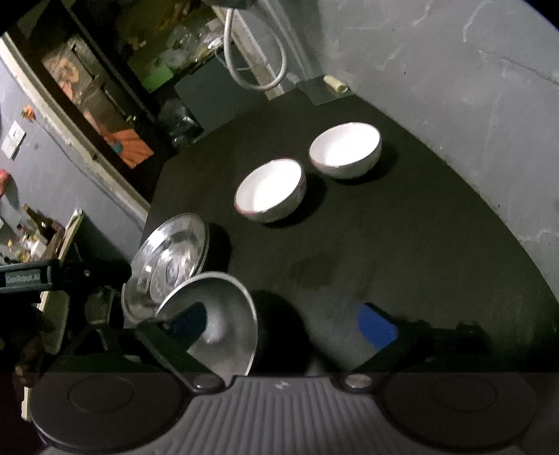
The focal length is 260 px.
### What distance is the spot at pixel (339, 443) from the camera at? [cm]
3.6 cm

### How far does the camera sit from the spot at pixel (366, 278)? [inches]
8.3 in

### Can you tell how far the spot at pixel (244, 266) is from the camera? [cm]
27.9 cm

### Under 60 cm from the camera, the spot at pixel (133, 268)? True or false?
True

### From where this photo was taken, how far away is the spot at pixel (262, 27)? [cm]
58.4 cm

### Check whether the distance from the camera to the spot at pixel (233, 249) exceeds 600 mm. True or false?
False

